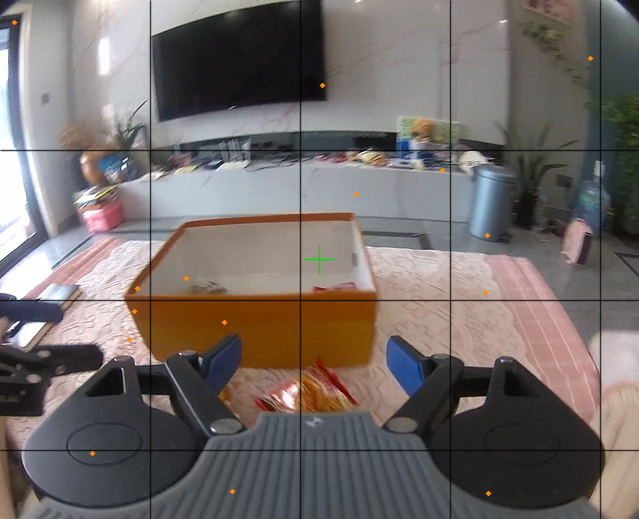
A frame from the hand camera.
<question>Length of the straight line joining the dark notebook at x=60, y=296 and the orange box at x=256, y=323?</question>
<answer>506 mm.</answer>
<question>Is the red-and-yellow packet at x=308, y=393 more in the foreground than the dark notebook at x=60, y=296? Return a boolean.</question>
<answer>True</answer>
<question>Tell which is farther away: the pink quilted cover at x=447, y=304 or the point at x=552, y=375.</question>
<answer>The pink quilted cover at x=447, y=304.</answer>
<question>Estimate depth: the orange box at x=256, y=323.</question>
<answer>308 mm.</answer>
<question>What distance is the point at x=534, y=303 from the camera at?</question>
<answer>419 mm.</answer>
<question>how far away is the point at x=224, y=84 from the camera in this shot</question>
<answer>1527 mm.</answer>
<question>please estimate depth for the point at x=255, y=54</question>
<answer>1407 mm.</answer>
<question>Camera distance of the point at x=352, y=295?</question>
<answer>289 mm.</answer>
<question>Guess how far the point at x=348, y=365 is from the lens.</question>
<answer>345 mm.</answer>
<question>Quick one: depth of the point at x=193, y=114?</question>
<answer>1652 mm.</answer>
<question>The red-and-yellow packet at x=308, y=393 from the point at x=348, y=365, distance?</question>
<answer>93 mm.</answer>
